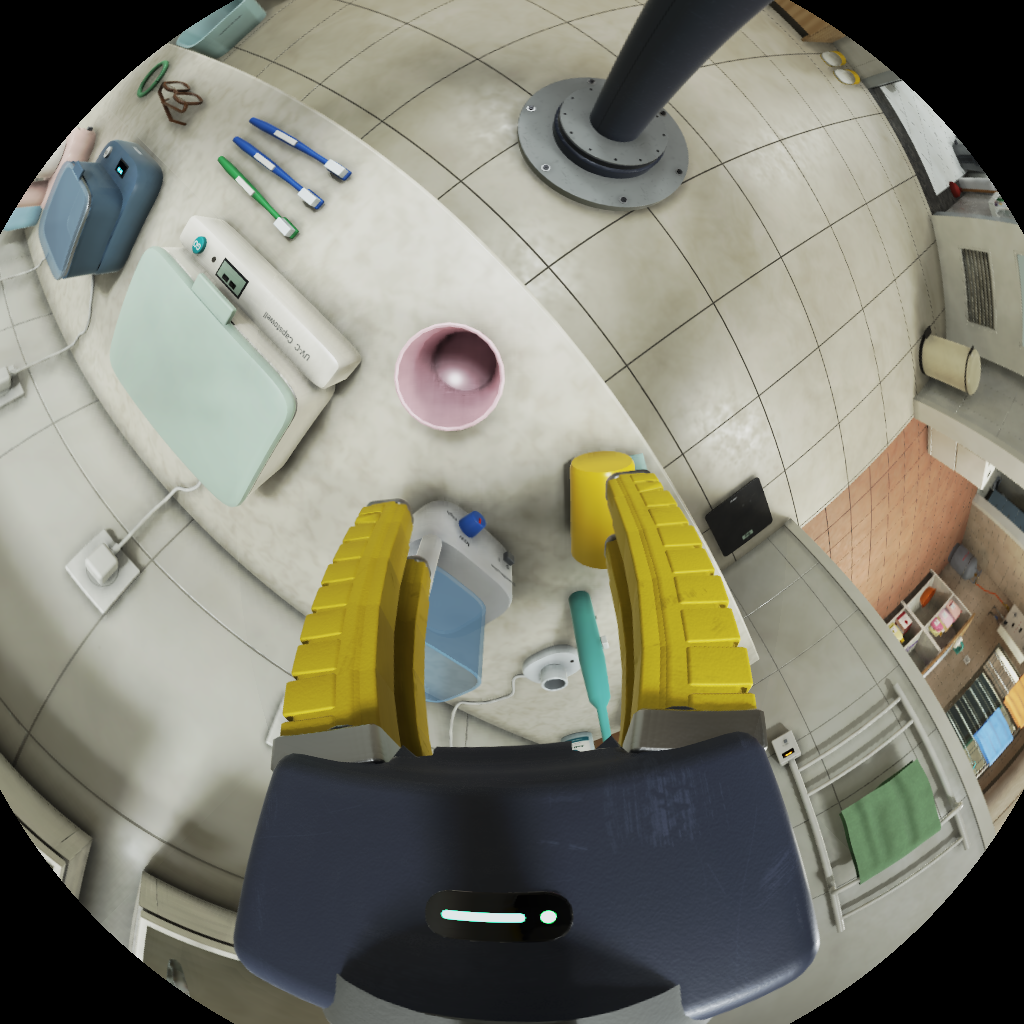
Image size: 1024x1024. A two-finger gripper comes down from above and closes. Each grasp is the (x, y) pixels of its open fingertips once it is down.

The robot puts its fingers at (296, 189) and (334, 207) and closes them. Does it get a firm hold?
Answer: Yes

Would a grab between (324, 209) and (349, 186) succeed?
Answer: No

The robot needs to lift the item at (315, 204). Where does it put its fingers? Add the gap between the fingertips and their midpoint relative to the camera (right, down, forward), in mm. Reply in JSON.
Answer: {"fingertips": [[302, 211], [326, 186]], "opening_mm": 33, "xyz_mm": [-181, -287, 192]}

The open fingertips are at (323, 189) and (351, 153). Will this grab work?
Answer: Yes

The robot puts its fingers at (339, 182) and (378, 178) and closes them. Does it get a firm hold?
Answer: No

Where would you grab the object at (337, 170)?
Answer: [[329, 186], [351, 159]]

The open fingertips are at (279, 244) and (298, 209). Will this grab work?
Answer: Yes

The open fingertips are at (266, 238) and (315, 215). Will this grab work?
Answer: No

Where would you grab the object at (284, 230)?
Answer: [[278, 240], [300, 215]]

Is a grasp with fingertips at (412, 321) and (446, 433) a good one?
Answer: Yes

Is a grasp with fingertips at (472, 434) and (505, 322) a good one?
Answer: Yes

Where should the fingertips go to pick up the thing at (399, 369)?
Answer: [[411, 328], [497, 414]]

